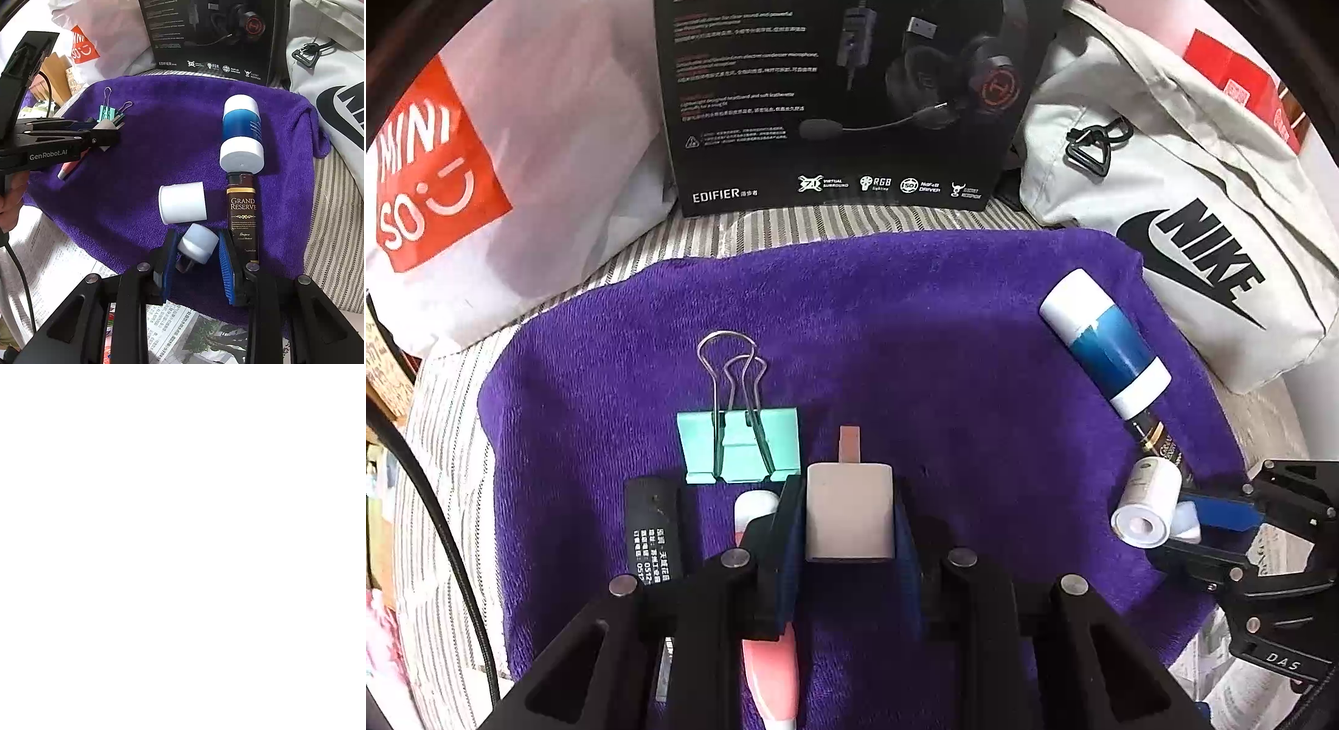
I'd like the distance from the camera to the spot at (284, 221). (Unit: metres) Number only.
0.103
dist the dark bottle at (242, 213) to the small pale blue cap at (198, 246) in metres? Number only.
0.041
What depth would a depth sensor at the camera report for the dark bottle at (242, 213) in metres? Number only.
0.118
